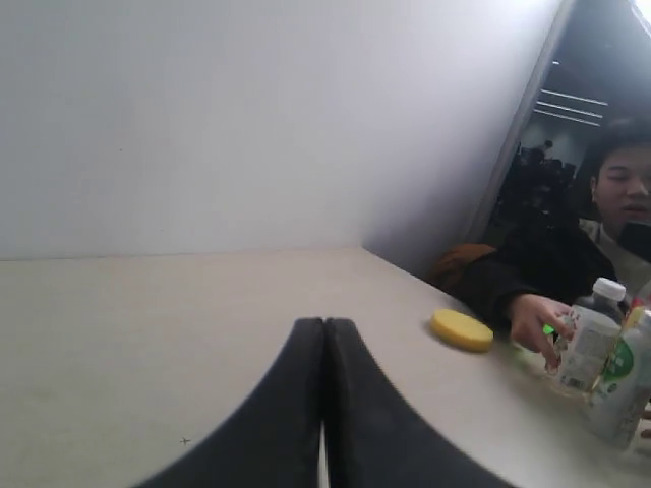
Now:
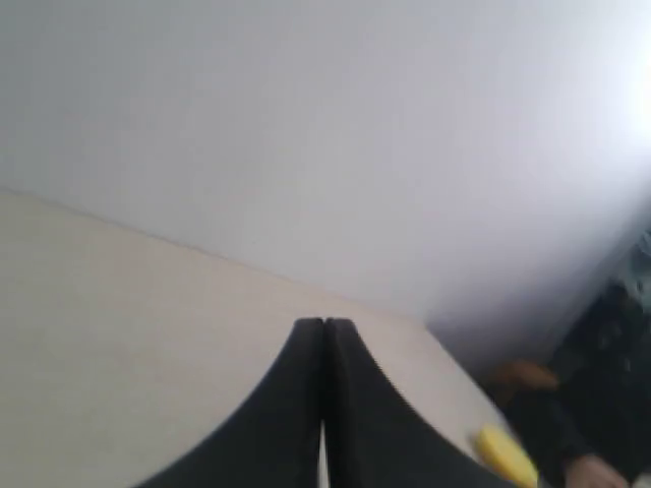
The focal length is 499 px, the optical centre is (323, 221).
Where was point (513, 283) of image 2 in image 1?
[430, 176]
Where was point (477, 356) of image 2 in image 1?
[416, 253]
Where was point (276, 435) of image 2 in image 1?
on the gripper
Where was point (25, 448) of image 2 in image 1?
out of view
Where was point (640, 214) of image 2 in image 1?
[525, 75]
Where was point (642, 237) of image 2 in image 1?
[532, 97]
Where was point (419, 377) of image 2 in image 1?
[365, 291]
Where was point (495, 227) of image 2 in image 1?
[397, 129]
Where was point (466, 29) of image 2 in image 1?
out of view
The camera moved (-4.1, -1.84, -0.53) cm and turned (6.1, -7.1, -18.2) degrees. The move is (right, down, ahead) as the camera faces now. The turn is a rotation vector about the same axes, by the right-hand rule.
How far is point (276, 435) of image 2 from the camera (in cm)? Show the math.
In image 1: it moves with the camera, so can't triangulate
Depth by eye ≈ 7.0 cm
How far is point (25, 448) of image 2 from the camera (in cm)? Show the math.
In image 1: out of view, so can't triangulate
Depth by eye ≈ 34.1 cm
